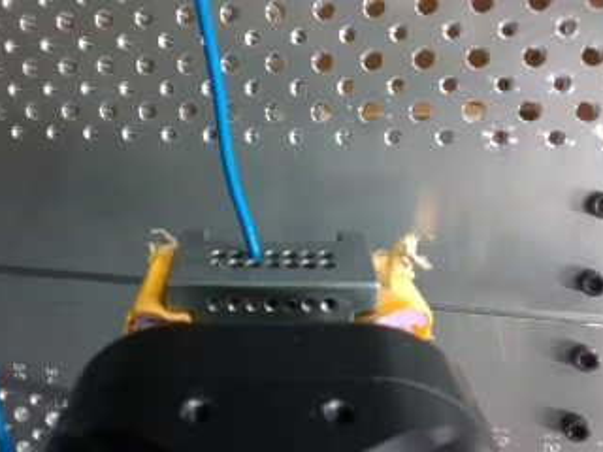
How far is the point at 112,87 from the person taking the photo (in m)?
0.256

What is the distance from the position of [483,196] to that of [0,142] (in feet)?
0.746

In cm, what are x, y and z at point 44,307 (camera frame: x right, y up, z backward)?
(-13.2, -4.2, -28.3)

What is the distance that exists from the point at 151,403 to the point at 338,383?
0.99 inches

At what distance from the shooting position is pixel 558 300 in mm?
231

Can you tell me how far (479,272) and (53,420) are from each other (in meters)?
0.227

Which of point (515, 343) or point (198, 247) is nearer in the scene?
point (198, 247)

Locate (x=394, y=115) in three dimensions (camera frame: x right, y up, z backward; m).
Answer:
(0.038, 0.045, -0.232)

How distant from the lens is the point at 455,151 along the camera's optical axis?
0.230m

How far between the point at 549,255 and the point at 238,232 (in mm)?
129

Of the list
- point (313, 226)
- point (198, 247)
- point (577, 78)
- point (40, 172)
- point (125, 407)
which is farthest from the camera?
point (40, 172)

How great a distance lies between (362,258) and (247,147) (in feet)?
0.457

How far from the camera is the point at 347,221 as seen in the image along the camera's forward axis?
24.3cm

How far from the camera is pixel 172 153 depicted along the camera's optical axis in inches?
10.05

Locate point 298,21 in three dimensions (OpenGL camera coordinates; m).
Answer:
(-0.001, 0.084, -0.234)

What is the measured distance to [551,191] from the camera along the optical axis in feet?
0.737

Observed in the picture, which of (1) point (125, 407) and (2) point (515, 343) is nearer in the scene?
(1) point (125, 407)

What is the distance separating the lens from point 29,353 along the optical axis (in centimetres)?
29.0

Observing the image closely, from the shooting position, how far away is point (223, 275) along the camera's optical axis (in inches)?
4.47

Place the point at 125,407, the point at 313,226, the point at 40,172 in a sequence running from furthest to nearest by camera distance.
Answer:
the point at 40,172 > the point at 313,226 > the point at 125,407

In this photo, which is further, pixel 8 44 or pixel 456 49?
pixel 8 44

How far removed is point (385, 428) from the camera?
70 mm

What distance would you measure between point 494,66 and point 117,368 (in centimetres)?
19.2
